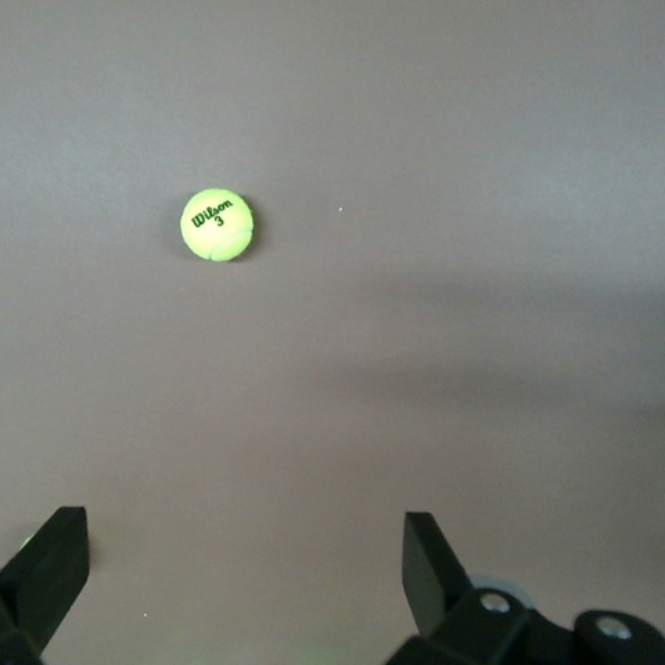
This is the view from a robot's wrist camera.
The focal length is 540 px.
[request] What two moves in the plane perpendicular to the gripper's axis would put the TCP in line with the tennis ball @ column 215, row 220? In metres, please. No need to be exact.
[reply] left: 0.05 / up: 0.14
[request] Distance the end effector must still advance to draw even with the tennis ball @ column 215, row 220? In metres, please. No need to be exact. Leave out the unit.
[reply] 0.34
